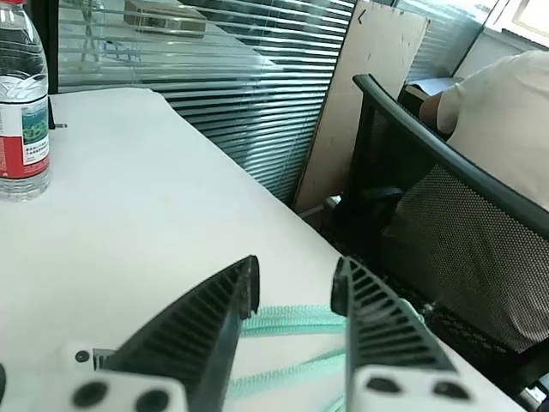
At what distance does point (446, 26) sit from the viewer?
1444mm

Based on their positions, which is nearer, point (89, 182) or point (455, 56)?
point (89, 182)

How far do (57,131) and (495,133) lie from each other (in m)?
0.724

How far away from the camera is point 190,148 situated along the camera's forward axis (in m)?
0.629

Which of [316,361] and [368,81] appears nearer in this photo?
[316,361]

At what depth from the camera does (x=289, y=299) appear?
0.455 metres

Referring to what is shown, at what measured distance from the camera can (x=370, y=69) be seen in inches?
47.76

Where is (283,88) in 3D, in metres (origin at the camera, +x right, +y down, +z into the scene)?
(0.001, -0.327, 1.077)

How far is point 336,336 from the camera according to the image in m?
0.434

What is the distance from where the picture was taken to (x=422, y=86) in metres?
1.427

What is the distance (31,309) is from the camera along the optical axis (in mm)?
343

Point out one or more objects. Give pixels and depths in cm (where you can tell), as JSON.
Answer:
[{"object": "bottle", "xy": [21, 103], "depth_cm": 37.2}, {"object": "mesh chair", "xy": [446, 223]}, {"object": "teal zip strip", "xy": [287, 322]}]

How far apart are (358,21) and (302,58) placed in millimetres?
182

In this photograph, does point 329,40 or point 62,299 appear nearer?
point 62,299

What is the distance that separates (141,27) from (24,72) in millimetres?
394

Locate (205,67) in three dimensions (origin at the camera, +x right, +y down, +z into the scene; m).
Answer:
(-0.171, -0.305, 0.852)

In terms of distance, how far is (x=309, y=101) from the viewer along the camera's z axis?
119.0 cm

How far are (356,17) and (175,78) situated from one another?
531 millimetres
